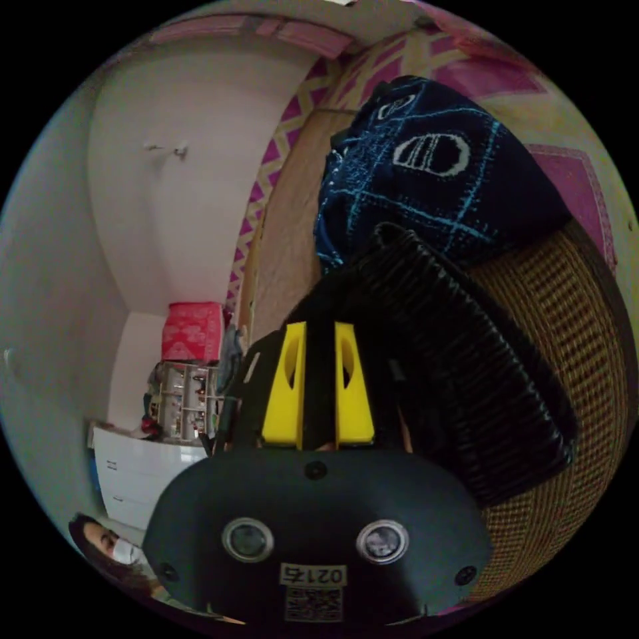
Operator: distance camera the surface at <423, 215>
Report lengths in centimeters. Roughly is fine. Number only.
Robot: 14
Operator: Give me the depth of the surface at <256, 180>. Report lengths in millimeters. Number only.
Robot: 1289
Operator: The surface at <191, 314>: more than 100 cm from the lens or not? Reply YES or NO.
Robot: YES
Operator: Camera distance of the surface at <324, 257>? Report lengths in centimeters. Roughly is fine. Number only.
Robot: 25
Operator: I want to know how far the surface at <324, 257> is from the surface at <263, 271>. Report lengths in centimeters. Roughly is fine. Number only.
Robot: 74
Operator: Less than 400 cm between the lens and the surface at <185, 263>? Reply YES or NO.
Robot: YES
